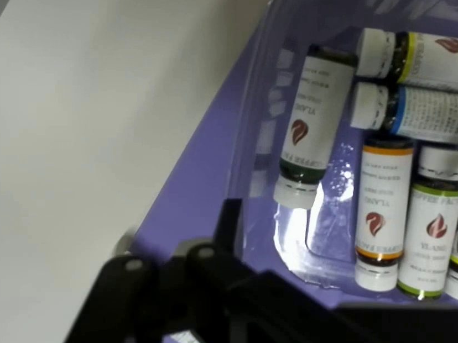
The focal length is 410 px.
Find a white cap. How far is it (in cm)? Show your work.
Location: (293, 194)
Opposite edges: (274, 188), (314, 199)
Apparent size = √((314 - 274)² + (199 - 188)²) = 41 px
Actual size ≈ 2.1 cm
Depth = focal length × actual size / apparent size = 410 × 2.1 / 41 = 21.0 cm
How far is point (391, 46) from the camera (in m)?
0.18
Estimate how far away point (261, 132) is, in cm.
21.6
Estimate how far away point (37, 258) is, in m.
0.24
